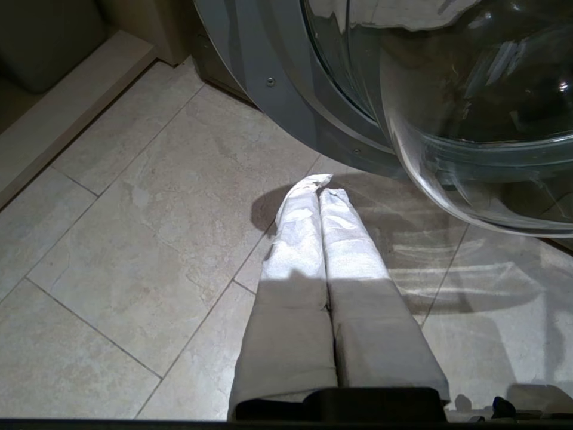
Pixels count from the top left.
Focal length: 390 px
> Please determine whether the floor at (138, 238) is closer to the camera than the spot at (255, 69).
nope
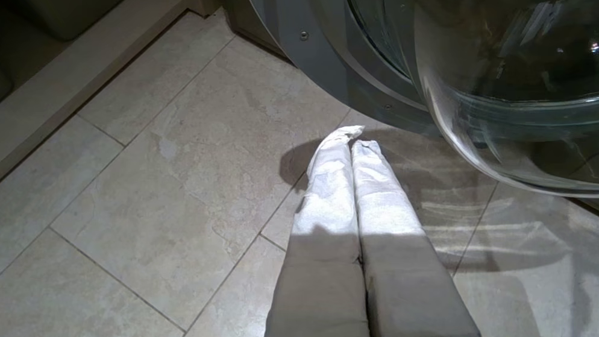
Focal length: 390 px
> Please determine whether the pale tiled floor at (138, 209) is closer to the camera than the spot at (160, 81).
yep
